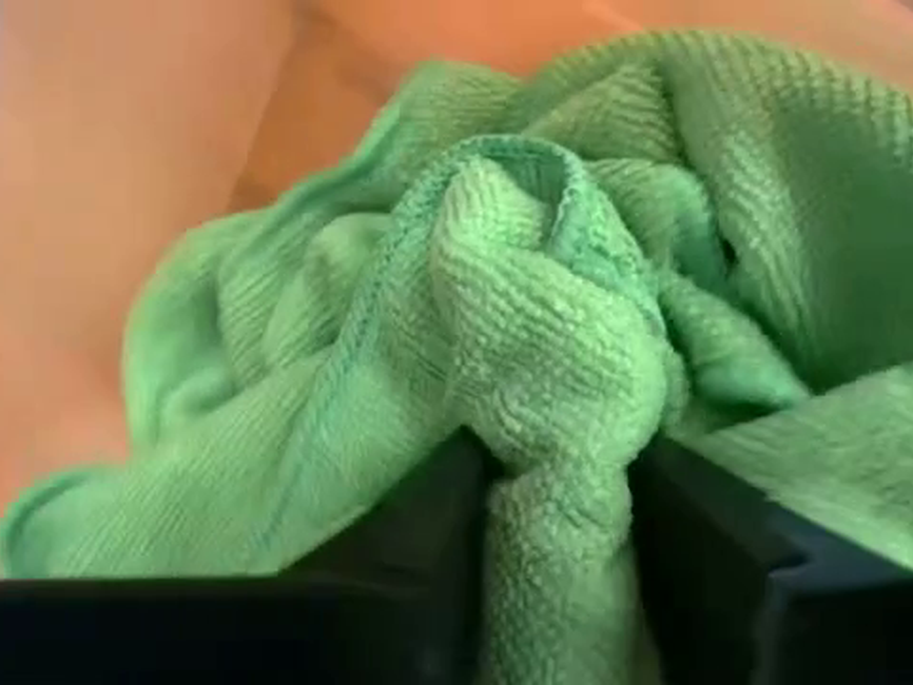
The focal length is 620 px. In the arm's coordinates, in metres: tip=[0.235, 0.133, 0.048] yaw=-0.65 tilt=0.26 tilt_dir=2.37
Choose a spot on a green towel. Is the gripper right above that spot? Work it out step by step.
Green towel: pixel (546, 326)
Going straight down, the gripper lands at: (558, 451)
Offset right in the picture ≈ 0.000 m
Offset up in the picture ≈ 0.026 m
Picture right, in the arm's axes = (cos(yaw), sin(yaw)) = (cos(-0.65), sin(-0.65)) = (0.796, -0.605)
Picture up, in the arm's axes = (-sin(yaw), cos(yaw)) = (0.605, 0.796)
Move = offset right × picture right + offset up × picture up = 0.000 × (0.796, -0.605) + 0.026 × (0.605, 0.796) = (0.016, 0.021) m
Target = tip + move = (0.235, 0.133) + (0.016, 0.021) = (0.251, 0.154) m
Distance to move = √(0.016² + 0.021²) = 0.026 m
Lined up (within 0.02 m)? 0.026 ≥ 0.02, so no
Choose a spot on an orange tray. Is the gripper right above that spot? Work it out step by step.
Orange tray: pixel (92, 227)
Going straight down, the gripper lands at: (558, 451)
Offset right in the picture ≈ -0.155 m
Offset up in the picture ≈ 0.027 m
Picture right, in the arm's axes = (cos(yaw), sin(yaw)) = (cos(-0.65), sin(-0.65)) = (0.796, -0.605)
Picture up, in the arm's axes = (-sin(yaw), cos(yaw)) = (0.605, 0.796)
Move = offset right × picture right + offset up × picture up = -0.155 × (0.796, -0.605) + 0.027 × (0.605, 0.796) = (-0.107, 0.115) m
Target = tip + move = (0.235, 0.133) + (-0.107, 0.115) = (0.128, 0.248) m
Distance to move = √((-0.107)² + 0.115²) = 0.157 m
Lined up (within 0.02 m)? 0.157 ≥ 0.02, so no
